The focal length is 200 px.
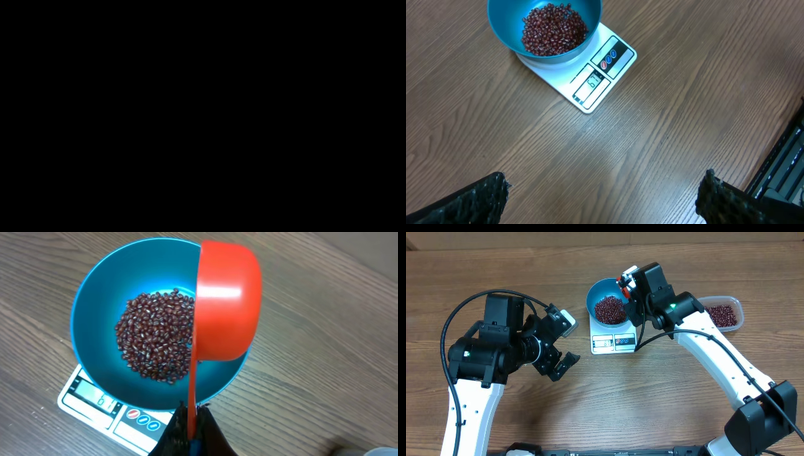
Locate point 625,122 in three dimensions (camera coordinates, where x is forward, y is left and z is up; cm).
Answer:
(37.4, -3.5, -1.8)

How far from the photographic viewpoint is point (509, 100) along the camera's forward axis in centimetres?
36.7

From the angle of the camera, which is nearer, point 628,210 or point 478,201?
point 478,201

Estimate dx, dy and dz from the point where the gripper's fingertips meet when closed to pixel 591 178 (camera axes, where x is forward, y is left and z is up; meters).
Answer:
(0.257, 0.025, -0.081)

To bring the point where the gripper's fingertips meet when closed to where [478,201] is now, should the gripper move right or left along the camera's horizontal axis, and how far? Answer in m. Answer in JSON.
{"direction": "left", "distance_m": 0.047}

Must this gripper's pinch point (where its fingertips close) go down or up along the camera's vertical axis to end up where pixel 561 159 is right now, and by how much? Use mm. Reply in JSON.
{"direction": "down", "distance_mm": 48}

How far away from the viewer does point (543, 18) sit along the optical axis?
34.6 centimetres

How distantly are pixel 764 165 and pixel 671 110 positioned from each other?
200 millimetres

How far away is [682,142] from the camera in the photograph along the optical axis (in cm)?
37.3

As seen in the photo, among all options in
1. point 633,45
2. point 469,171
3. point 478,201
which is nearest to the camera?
point 478,201

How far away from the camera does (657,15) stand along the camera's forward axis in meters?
0.42

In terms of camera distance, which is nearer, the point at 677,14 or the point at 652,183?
the point at 652,183

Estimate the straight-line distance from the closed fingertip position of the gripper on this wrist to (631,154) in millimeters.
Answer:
276

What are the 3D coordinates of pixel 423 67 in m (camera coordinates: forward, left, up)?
(0.370, 0.339, 0.083)

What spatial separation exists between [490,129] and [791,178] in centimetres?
54.8

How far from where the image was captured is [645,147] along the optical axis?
368 mm

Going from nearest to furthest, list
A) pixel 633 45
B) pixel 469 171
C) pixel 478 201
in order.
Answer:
pixel 478 201
pixel 469 171
pixel 633 45

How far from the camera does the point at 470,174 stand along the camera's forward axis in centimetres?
34.1

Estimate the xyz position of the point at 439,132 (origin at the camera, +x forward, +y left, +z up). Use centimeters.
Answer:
(35.1, 29.3, -3.6)

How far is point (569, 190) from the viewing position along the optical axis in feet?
1.14

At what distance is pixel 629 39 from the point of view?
40.4cm

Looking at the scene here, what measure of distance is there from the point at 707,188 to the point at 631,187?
0.927ft

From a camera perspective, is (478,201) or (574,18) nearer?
(478,201)

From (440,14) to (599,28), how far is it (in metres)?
0.31

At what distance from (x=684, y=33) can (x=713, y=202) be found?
0.40 metres

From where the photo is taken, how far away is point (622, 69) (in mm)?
375

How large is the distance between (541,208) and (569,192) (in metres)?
0.05
